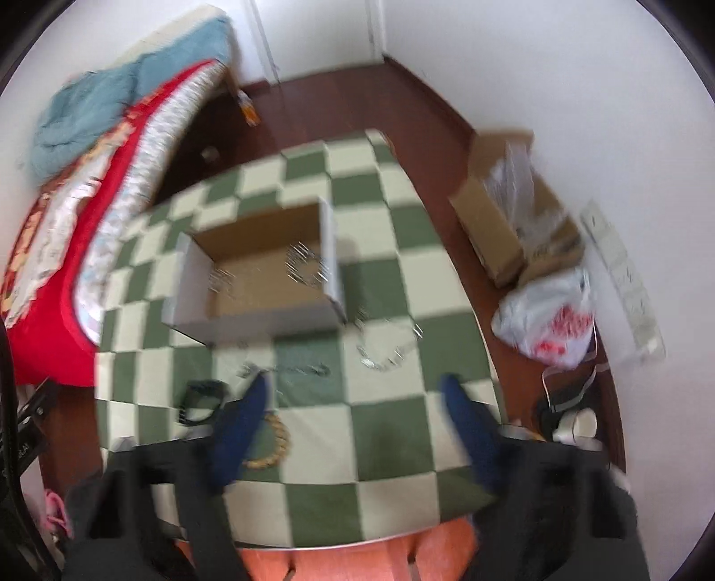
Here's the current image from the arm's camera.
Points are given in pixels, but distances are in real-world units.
Checking: how far is pixel (321, 208) from pixel (463, 204)? 63.0 cm or so.
For this image, determine the depth of pixel (172, 283). Looks like 34.9 cm.
Between pixel (334, 384) and pixel (513, 182), how far is it? roughly 80.1 cm
Pixel (463, 204) and pixel (488, 375): which one is nearer to the camera? It looks like pixel (488, 375) is nearer.
Need the closer of pixel (513, 182) and pixel (334, 384) to the camera. Pixel (334, 384) is closer.
Need depth of pixel (285, 469) from the camera. Close to 24.0 cm.
